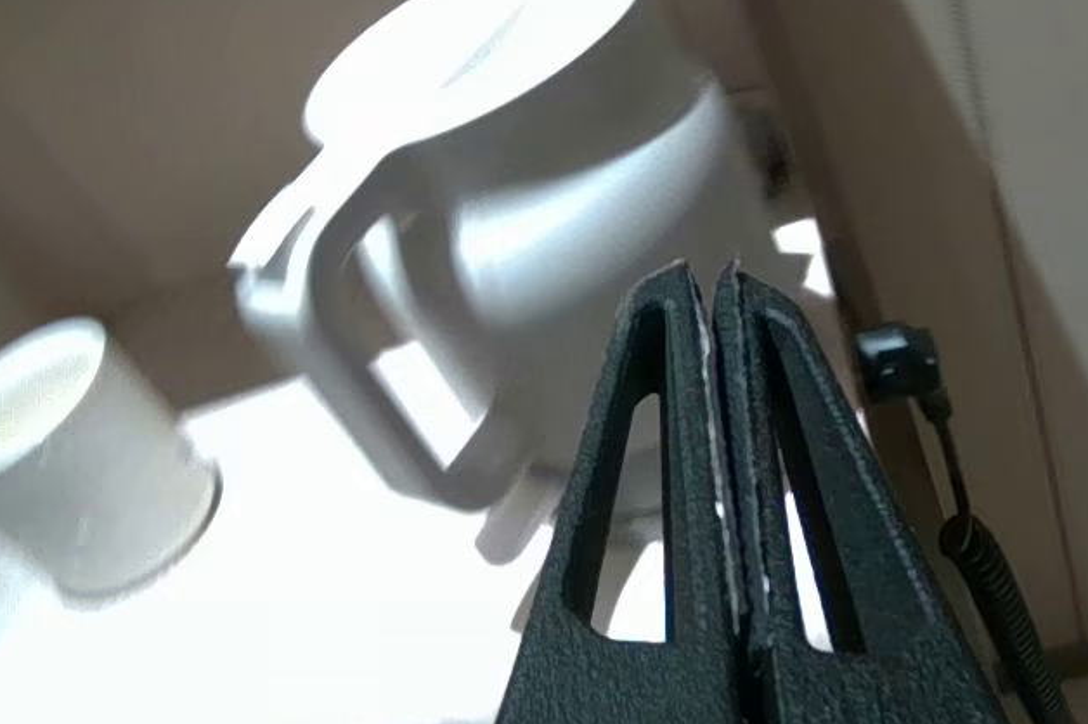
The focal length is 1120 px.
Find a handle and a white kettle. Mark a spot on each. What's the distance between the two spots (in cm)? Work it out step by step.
Handle: pixel (350, 187), depth ≈ 33.3 cm
White kettle: pixel (527, 170), depth ≈ 34.9 cm
Gap in the image plane ≈ 5.2 cm
Depth gap = 34.9 - 33.3 = 1.6 cm
Distance = √(gap in the image plane² + depth gap²) = √(5.2² + 1.6²) = 5.4 cm
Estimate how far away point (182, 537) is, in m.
0.548
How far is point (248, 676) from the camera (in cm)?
47.6
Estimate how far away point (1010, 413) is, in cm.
90.9
